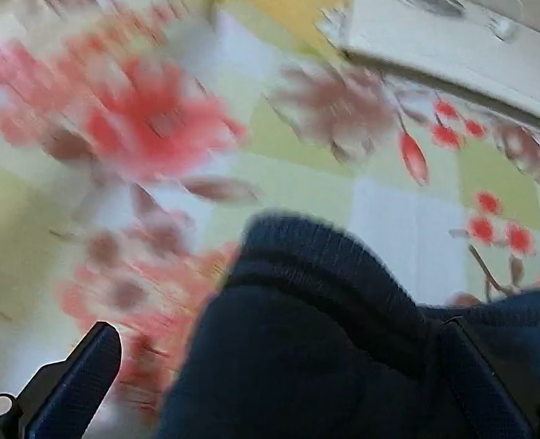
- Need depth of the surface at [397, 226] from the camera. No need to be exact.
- 16 cm
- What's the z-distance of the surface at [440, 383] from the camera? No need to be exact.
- 10 cm
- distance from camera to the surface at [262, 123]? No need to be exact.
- 19 cm
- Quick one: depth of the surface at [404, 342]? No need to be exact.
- 10 cm
